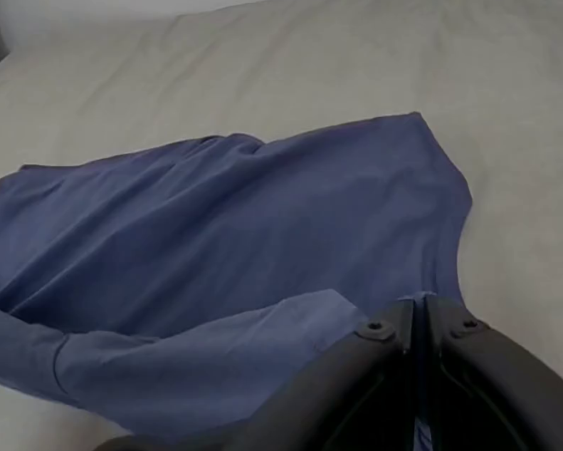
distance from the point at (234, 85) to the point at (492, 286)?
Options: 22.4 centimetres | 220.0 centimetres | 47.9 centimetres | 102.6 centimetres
47.9 centimetres
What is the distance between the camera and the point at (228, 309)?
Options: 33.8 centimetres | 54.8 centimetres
33.8 centimetres
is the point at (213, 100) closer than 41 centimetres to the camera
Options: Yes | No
No
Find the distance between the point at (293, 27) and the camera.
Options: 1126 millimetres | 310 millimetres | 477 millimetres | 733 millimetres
733 millimetres
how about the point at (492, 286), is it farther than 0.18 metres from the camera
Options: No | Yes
Yes
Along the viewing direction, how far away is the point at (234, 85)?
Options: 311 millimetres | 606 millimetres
606 millimetres
